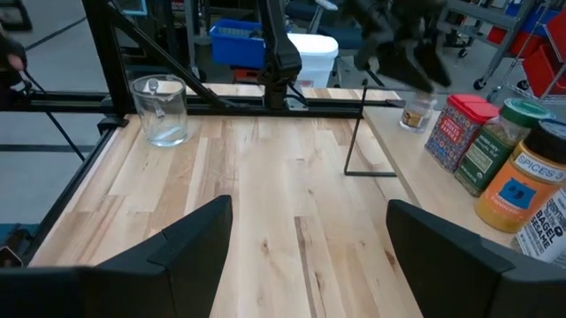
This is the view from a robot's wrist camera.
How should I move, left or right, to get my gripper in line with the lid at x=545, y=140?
Right
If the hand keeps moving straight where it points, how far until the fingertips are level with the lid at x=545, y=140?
5.4 in
